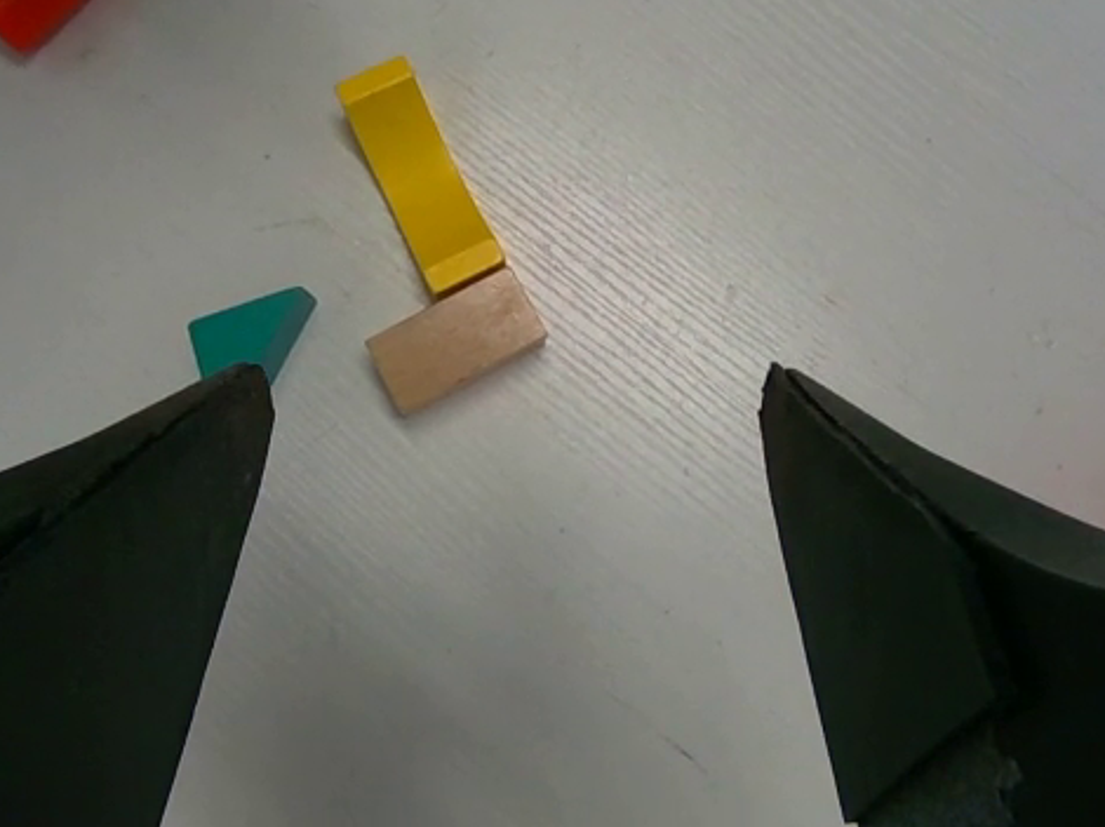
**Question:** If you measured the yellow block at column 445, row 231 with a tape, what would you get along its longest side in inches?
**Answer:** Roughly 3.0 inches.

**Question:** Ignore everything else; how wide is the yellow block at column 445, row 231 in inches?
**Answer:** Approximately 1.0 inches.

